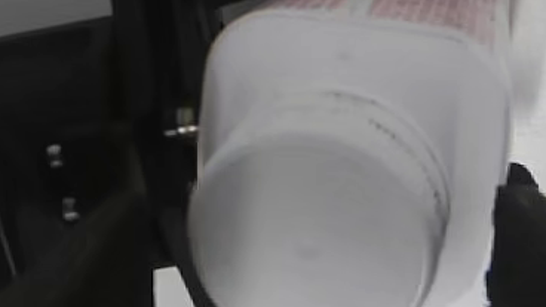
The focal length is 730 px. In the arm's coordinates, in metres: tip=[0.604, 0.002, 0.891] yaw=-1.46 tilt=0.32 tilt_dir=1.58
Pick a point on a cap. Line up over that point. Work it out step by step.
Cap: at (319, 238)
Going straight down, the gripper lands at: (322, 243)
Offset right in the picture ≈ 0.003 m
Offset up in the picture ≈ 0.010 m
Picture right, in the arm's axes = (cos(yaw), sin(yaw)) = (cos(-1.46), sin(-1.46)) = (0.111, -0.994)
Picture up, in the arm's axes = (-sin(yaw), cos(yaw)) = (0.994, 0.111)
Move = offset right · picture right + offset up · picture up = 0.003 · (0.111, -0.994) + 0.010 · (0.994, 0.111) = (0.010, -0.002) m
Goal = tip + move = (0.604, 0.002) + (0.010, -0.002) = (0.614, 0.000) m
Length of the move = √(0.010² + (-0.002)²) = 0.010 m
Lined up already (within 0.02 m)? 0.010 < 0.02, so yes
